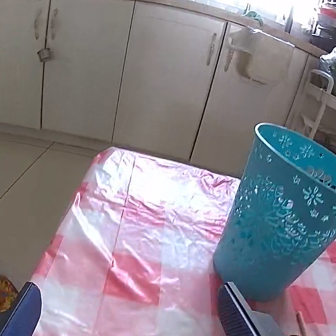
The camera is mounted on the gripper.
Can you tell how far the spot at pixel (221,230) is from the camera? In centimeters, please.
=> 36.7 cm.
Can you tell how far the cabinets @ (83,69) is from the camera? In centimeters, please.
=> 113.0 cm.
Can you tell how far the spot at pixel (179,207) is from the camera? In centimeters, please.
=> 38.2 cm.
Can you tell how far the spot at pixel (220,9) is from the camera? In centimeters, please.
=> 97.9 cm.
Can you tell how far the spot at pixel (264,293) is from the camera? In centimeters, please.
=> 26.5 cm.
